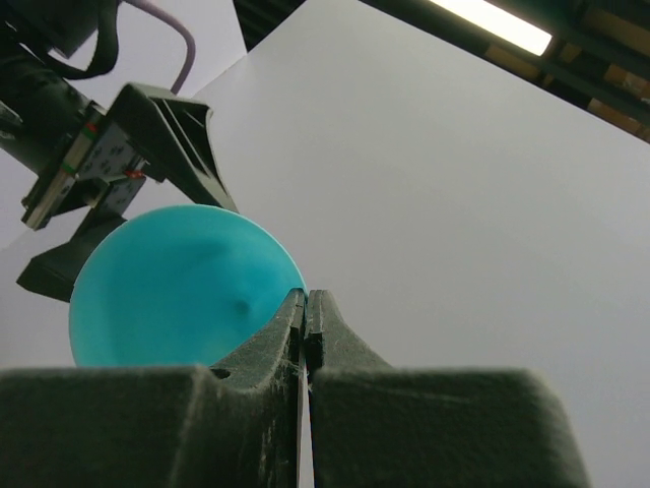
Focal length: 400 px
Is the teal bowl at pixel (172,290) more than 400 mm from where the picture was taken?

no

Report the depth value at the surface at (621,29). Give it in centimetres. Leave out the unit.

138.5

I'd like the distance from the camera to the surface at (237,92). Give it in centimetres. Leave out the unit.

84.2

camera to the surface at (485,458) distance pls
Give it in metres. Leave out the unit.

0.031

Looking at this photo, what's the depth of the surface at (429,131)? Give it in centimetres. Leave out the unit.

77.0

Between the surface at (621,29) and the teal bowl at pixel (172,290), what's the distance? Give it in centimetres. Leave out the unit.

181.5

